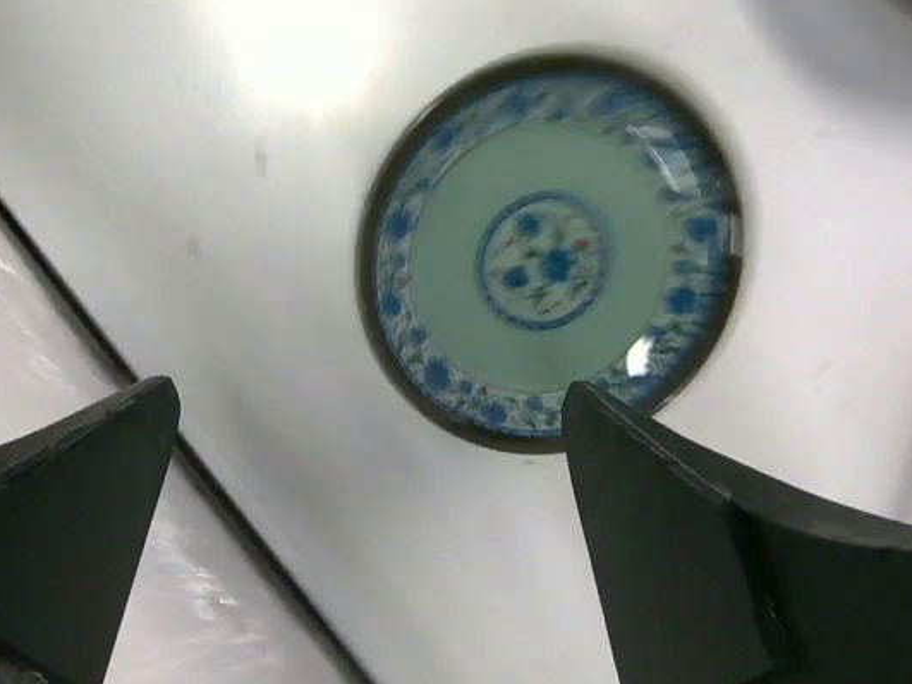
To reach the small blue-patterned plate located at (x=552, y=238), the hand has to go right.
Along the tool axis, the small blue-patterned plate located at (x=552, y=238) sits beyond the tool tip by 0.11 m.
